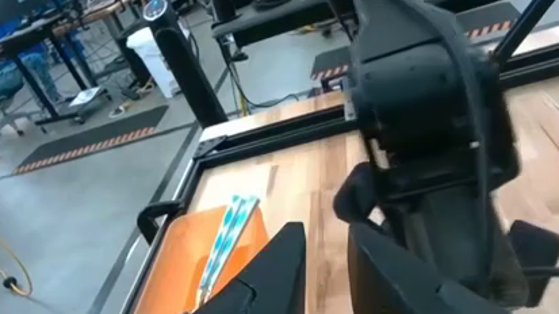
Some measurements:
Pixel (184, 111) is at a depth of 371 cm.
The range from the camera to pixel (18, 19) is 398 cm.
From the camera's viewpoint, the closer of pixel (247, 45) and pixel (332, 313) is pixel (332, 313).
